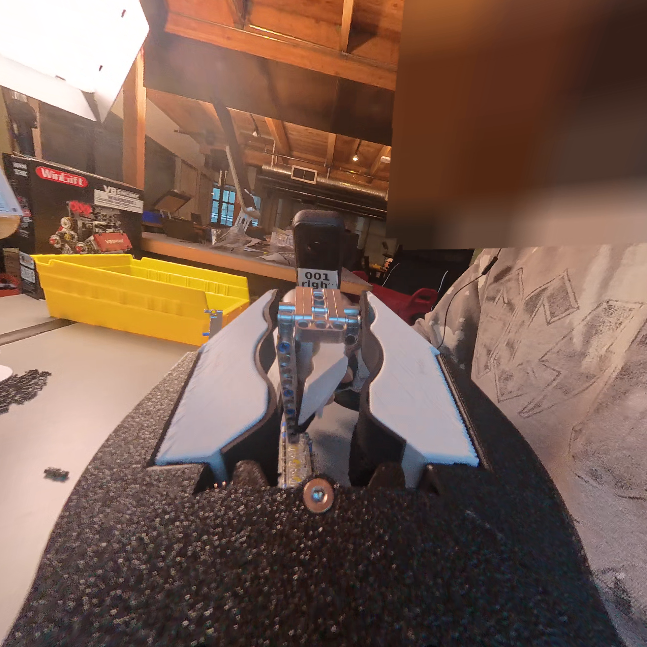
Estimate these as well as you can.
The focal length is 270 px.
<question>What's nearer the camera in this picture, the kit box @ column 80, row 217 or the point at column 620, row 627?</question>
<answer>The point at column 620, row 627</answer>
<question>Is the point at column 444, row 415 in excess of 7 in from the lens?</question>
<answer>No</answer>
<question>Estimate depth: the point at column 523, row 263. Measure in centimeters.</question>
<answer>Approximately 28.9 cm</answer>
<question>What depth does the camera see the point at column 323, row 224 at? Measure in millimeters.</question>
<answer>Approximately 230 mm</answer>
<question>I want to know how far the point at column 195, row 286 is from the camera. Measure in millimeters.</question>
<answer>Approximately 635 mm</answer>
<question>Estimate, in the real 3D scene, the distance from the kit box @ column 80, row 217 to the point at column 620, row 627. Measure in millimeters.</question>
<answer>Approximately 836 mm</answer>
